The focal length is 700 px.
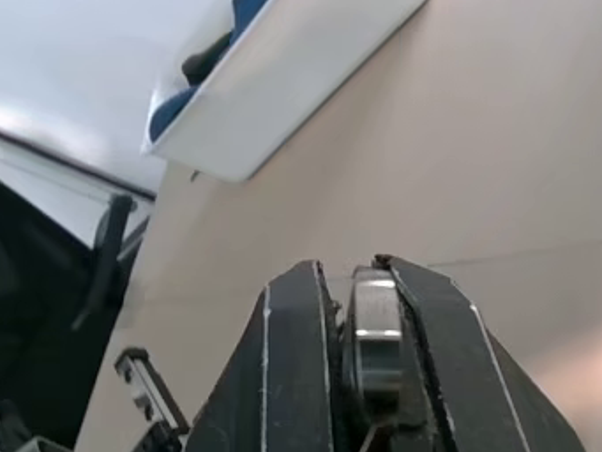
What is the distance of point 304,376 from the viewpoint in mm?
69

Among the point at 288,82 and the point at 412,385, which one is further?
the point at 288,82

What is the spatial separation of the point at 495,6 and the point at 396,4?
0.231ft

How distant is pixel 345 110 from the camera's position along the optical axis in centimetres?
49.5

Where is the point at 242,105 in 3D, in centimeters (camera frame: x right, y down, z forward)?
(-4.2, -8.7, 50.5)

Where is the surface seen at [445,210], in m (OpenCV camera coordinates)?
(0.073, -0.007, 0.354)

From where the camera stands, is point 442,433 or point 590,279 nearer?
point 442,433

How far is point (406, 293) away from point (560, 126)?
254 mm

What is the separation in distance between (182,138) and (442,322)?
1.565 feet

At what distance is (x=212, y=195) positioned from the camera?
0.66m

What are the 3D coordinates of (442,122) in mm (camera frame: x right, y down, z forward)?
(78, -57, 389)

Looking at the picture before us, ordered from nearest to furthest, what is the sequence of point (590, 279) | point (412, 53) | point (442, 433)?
point (442, 433) → point (590, 279) → point (412, 53)

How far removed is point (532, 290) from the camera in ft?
0.94

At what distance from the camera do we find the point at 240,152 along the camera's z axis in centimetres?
55.0

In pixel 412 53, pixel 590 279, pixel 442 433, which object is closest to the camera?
pixel 442 433

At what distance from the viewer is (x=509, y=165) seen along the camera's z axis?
32.7cm

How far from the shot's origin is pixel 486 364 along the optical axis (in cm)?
7.1

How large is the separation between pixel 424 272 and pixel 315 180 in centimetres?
40.7

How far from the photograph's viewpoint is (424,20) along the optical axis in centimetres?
45.1

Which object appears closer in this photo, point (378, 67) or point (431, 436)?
point (431, 436)

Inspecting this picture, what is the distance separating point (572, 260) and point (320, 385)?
0.23 m

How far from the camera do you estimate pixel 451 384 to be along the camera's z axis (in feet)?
0.22
